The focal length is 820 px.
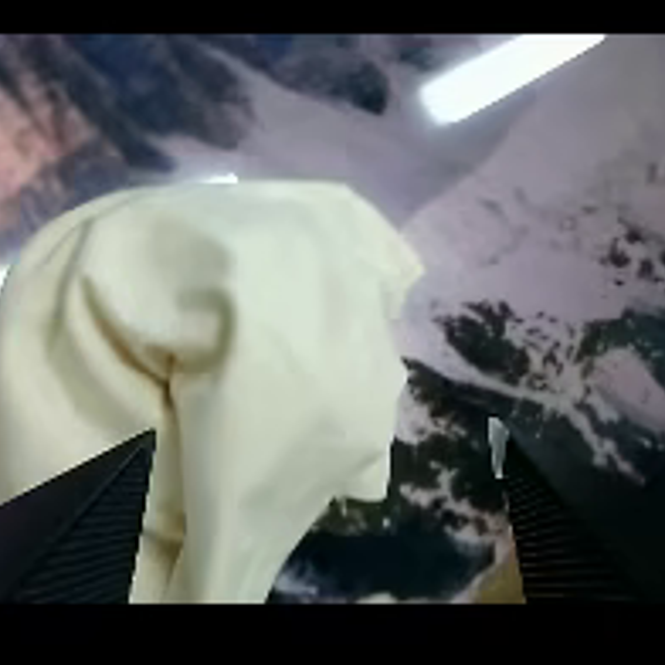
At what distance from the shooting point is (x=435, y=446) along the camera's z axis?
55.1 cm

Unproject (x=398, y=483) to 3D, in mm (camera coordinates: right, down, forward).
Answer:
(43, 98, 531)

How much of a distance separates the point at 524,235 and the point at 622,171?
0.136 meters

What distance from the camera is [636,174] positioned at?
70.5 centimetres

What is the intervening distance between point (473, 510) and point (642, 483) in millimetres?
165

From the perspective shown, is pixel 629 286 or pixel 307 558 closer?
pixel 307 558

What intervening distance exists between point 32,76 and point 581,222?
427 mm

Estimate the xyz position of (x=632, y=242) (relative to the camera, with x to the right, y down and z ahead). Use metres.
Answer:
(0.252, -0.075, 0.687)

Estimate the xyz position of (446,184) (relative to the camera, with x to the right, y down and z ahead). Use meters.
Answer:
(0.084, -0.109, 0.605)

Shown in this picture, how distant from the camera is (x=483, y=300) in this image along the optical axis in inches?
23.53

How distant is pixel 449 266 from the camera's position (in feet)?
1.936

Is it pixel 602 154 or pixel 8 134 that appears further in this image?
pixel 602 154

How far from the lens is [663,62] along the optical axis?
75.2 centimetres

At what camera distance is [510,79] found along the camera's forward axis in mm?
657

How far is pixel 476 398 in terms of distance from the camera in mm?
576

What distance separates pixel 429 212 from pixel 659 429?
0.857 ft

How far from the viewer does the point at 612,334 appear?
0.654 metres

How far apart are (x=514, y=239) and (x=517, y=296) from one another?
46 mm

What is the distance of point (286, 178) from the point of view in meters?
0.542

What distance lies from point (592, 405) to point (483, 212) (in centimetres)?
17.0
